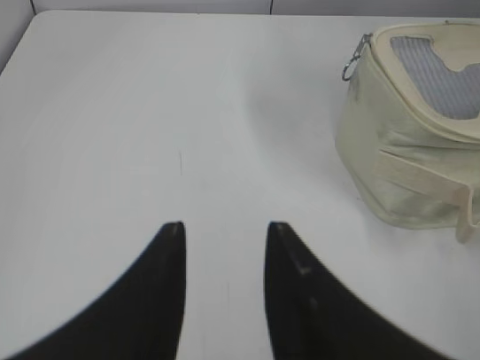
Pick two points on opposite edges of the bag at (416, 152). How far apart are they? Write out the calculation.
Real size ≈ 17.2 cm
Endpoints: (416, 24), (416, 229)
Size in pixels = 229 - 24 = 205 px
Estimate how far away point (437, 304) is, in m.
0.334
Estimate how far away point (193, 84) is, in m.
0.508
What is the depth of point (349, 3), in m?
0.637
